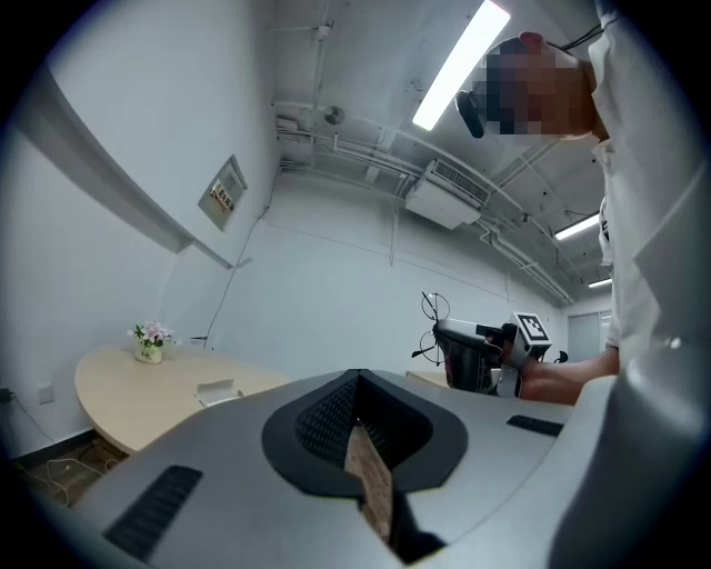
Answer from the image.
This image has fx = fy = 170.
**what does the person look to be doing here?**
Looks like they're handling a pair of glasses with a hand-held gripper.

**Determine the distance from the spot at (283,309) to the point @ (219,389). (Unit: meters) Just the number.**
1.27

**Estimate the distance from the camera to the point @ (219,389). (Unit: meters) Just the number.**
0.48

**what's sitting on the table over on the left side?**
small pot of pink and white flowers

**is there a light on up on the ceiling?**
Yes, a long light near the top is on.

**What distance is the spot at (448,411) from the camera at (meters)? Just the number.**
0.06

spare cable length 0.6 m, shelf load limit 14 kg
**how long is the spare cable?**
The spare cable is 0.6 m long.

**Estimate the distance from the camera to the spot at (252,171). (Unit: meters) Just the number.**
1.37

